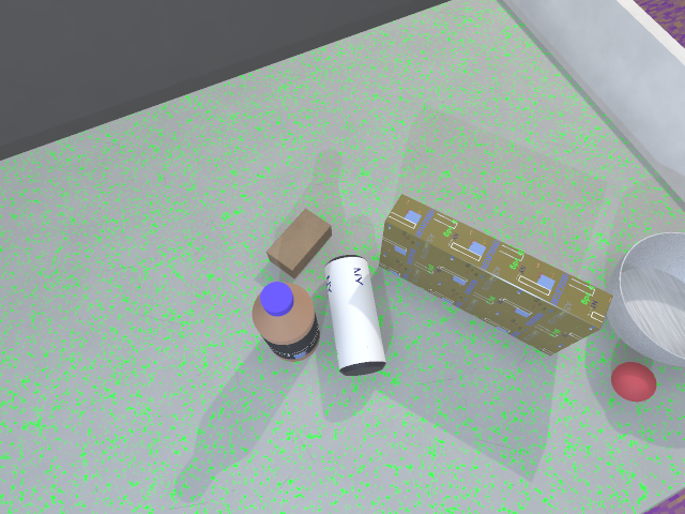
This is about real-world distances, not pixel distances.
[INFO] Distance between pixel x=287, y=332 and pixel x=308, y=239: 16.2 cm
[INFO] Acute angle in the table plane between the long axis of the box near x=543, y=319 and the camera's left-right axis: 30 deg
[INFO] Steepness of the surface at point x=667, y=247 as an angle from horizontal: 78 deg
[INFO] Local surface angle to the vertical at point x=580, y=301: 90 deg
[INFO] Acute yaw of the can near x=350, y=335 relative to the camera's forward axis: 6 deg
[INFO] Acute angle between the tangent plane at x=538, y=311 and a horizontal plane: 90 deg
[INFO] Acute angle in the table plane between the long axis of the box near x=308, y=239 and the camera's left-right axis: 53 deg
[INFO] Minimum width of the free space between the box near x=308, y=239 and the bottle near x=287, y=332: 4.2 cm
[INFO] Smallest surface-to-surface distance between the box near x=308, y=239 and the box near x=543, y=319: 7.5 cm
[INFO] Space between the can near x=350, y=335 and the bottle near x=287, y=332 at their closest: 1.7 cm
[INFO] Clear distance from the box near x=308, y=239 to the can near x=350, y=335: 2.9 cm
